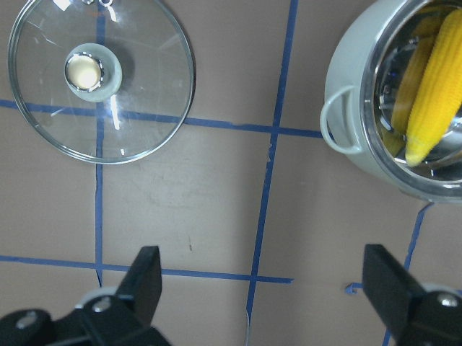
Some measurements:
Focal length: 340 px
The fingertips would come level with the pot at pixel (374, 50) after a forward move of 19.0 centimetres.
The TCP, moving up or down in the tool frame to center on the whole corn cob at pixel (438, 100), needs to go 7.2 centimetres up.
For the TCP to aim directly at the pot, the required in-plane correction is 11.4 centimetres to the right and 11.7 centimetres up.
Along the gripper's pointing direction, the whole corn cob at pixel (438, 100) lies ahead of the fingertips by 23.8 centimetres.
